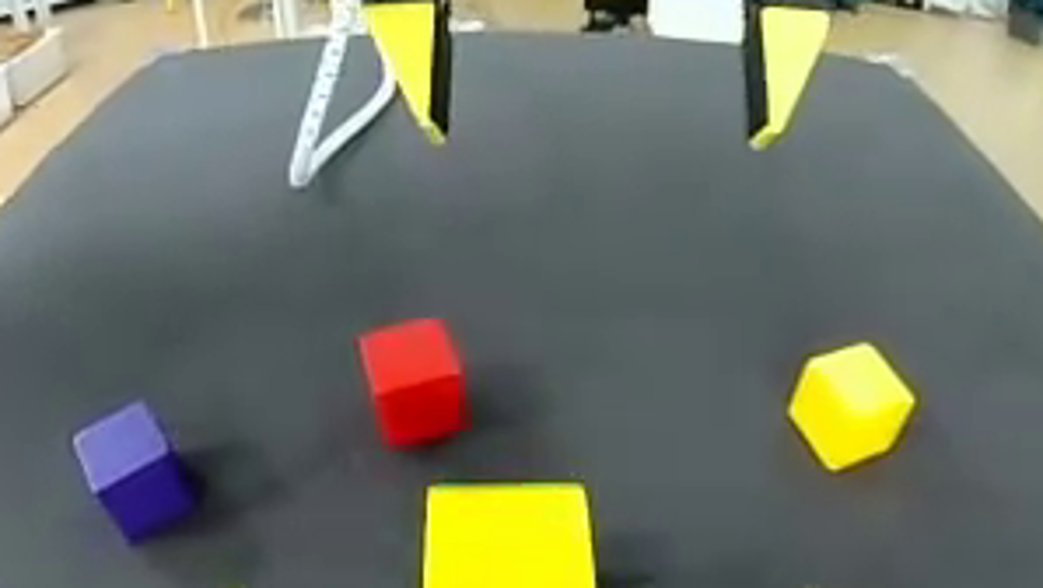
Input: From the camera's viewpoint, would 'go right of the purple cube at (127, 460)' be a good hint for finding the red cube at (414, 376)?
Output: yes
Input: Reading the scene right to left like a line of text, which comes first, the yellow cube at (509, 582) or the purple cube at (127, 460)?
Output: the yellow cube
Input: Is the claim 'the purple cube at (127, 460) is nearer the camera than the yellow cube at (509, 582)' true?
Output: no
